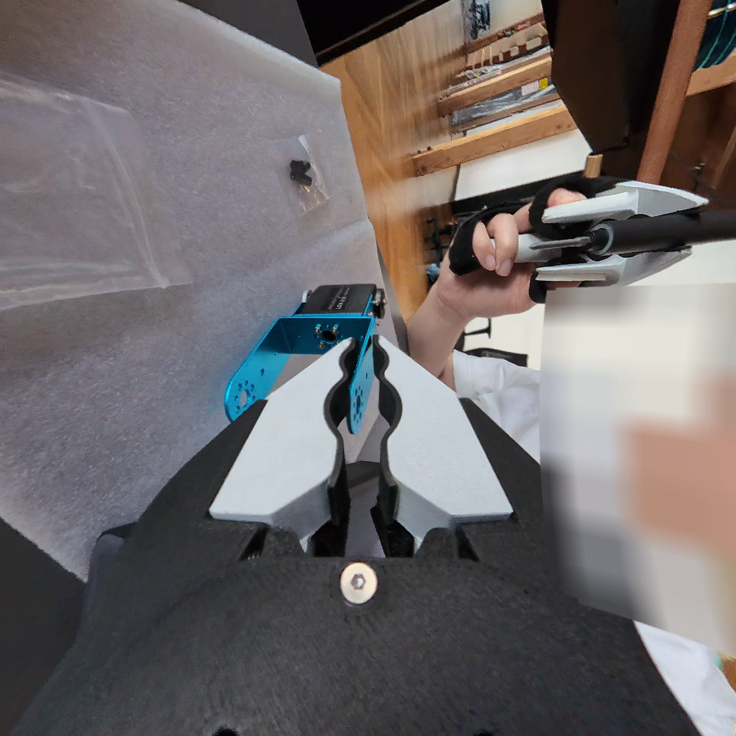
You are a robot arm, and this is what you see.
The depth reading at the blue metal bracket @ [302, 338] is 0.170 meters.
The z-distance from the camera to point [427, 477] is 0.071 meters.
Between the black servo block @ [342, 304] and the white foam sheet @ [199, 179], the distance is 0.087 meters.
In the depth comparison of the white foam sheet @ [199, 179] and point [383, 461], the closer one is point [383, 461].
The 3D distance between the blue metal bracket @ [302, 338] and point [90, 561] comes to 0.118 meters.
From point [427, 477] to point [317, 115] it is 0.268 meters.
